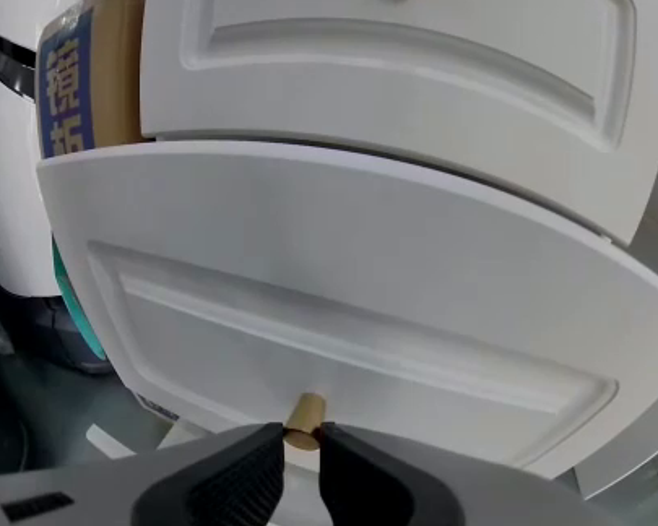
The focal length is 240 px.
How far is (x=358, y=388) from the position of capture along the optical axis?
109mm

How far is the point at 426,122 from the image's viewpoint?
129mm

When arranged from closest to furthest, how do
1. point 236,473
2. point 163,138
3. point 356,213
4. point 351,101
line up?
point 236,473 → point 356,213 → point 351,101 → point 163,138

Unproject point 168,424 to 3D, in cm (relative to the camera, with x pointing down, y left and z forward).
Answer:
(32.7, 33.2, 37.2)

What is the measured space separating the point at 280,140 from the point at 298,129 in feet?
0.049

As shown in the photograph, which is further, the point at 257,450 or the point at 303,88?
the point at 303,88

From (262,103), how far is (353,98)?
0.055m

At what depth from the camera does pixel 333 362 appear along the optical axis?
0.359ft

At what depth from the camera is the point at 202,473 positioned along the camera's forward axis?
0.049 m

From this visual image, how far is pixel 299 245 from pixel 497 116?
13.1cm

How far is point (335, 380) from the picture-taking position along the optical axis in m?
0.110

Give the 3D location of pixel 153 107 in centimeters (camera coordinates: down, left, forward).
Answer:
(-12.6, 12.9, 15.0)

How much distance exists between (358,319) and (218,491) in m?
0.084

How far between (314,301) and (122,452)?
22.5 cm

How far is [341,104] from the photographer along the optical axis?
134 mm

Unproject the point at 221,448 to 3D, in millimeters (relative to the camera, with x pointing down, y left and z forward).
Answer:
(63, 36, 64)

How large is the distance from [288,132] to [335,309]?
0.112 metres

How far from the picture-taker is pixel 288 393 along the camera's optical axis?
0.117 metres

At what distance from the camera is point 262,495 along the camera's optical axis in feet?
0.219

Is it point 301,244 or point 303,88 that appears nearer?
point 301,244

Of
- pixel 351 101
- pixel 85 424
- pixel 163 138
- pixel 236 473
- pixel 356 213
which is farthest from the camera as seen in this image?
pixel 85 424

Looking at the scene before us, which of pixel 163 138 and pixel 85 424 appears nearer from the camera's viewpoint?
pixel 163 138

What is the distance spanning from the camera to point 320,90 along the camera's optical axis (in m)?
0.132
